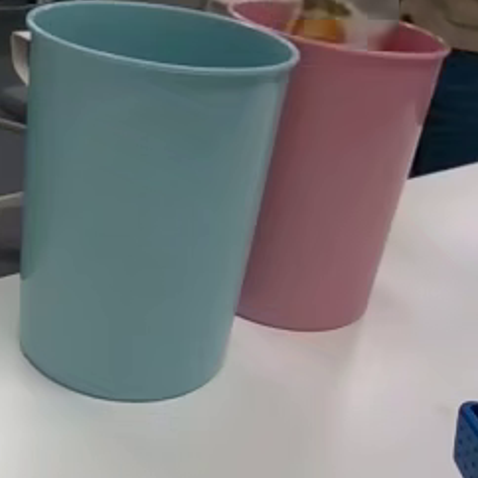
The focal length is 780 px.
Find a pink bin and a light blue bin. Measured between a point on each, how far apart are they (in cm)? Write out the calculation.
Pink bin: pixel (346, 141), depth ≈ 48.2 cm
Light blue bin: pixel (147, 162), depth ≈ 37.8 cm
Gap across the image ≈ 12.2 cm
Depth gap = 48.2 − 37.8 = 10.4 cm
Total distance = √(gap across the image² + depth gap²) = √(12.2² + 10.4²) = 16.0 cm
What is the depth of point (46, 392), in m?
0.448
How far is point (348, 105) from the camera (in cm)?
47.1
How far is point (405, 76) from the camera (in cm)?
46.8
